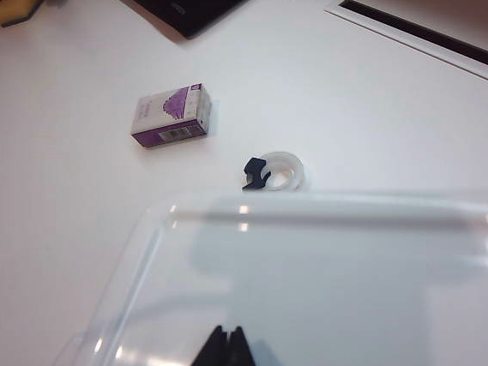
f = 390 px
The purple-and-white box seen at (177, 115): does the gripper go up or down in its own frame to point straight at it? down
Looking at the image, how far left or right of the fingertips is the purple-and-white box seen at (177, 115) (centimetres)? 8.7 centimetres to the left
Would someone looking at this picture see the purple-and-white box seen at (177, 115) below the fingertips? no
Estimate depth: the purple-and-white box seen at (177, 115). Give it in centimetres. 39.0 centimetres
